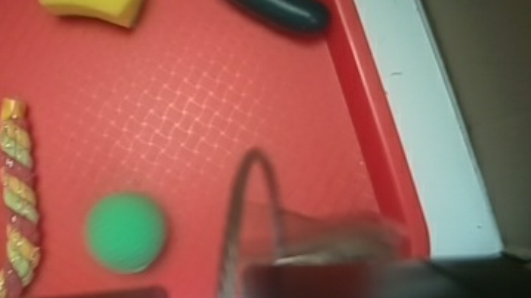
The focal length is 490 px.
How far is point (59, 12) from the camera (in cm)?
24.4
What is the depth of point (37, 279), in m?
0.250
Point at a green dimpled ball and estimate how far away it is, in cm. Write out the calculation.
Location: (124, 230)
Endpoints: (126, 193), (126, 272)
Apparent size = 272 − 193 = 79 px
Actual size ≈ 3.8 cm
Distance = focal length × actual size ÷ apparent size = 490 × 3.8 ÷ 79 = 23.6 cm
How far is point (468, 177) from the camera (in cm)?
26.0
